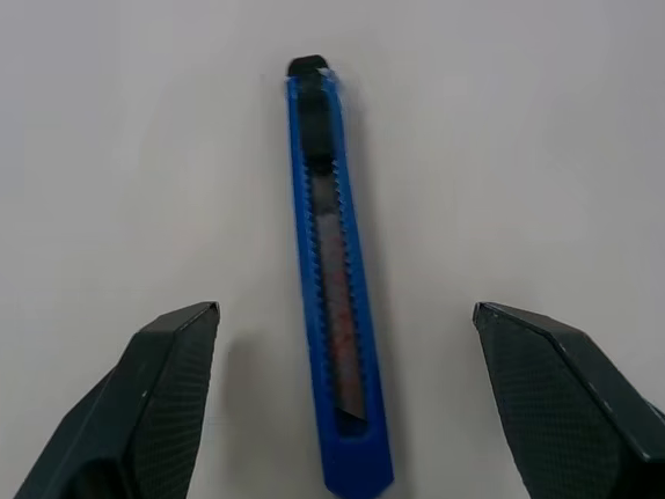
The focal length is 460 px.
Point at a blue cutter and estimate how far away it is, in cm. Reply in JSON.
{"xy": [348, 396], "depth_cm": 10.0}
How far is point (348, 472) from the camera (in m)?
0.095
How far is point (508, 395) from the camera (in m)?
0.085
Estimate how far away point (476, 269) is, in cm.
10.8
